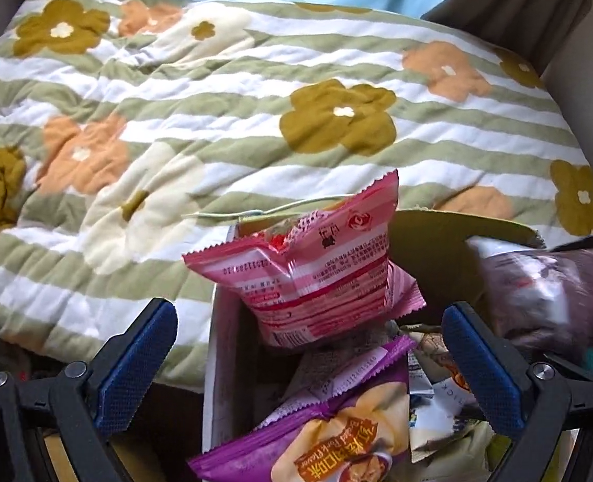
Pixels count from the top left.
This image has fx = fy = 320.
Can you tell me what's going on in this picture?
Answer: Two dark gripper fingers with blue pads reach over an open box of colorful packets, with a flowered, striped cover spread out behind it.
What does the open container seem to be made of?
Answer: It looks like it is made of cardboard.
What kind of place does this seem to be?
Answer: A bedroom, beside a bed
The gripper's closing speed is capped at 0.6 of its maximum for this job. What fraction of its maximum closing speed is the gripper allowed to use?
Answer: The gripper may use up to 0.6 of its maximum closing speed.
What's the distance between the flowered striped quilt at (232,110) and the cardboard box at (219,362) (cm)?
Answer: 67.3 cm
